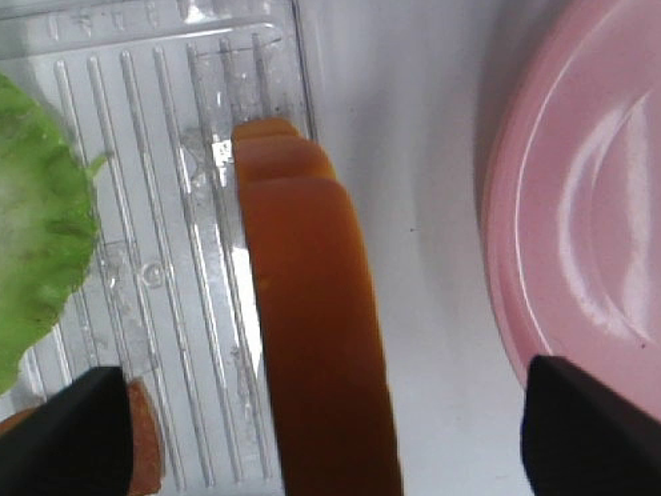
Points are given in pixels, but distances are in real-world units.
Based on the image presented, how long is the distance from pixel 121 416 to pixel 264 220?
0.044 meters

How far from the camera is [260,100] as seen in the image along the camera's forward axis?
0.222 m

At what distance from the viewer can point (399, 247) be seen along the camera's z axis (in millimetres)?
234

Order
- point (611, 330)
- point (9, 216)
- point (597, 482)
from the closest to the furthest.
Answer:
point (597, 482) < point (9, 216) < point (611, 330)

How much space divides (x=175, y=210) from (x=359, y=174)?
0.215 feet

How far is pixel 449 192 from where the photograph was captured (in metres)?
0.230

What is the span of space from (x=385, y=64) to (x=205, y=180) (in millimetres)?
73

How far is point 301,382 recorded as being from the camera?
0.323ft

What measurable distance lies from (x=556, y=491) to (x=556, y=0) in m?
0.167

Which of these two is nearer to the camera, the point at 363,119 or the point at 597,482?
the point at 597,482

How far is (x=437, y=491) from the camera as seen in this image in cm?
25.5

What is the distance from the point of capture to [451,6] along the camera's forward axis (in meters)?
0.217

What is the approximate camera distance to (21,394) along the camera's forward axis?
0.242m

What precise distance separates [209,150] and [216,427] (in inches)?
4.05

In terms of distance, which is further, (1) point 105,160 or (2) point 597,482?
(1) point 105,160

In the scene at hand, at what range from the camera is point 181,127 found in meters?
0.223

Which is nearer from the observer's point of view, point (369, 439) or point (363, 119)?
point (369, 439)

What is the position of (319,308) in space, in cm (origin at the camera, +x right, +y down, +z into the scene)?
(-0.2, 0.9, 10.0)

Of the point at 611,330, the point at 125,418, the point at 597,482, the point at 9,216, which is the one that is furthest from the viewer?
the point at 611,330

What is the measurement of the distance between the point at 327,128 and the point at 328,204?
121 mm

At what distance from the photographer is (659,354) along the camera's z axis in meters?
0.239

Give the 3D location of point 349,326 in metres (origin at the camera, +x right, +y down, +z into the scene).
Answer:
(0.003, 0.012, 0.100)

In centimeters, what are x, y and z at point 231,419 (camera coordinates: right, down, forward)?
(-3.7, 6.4, 24.6)
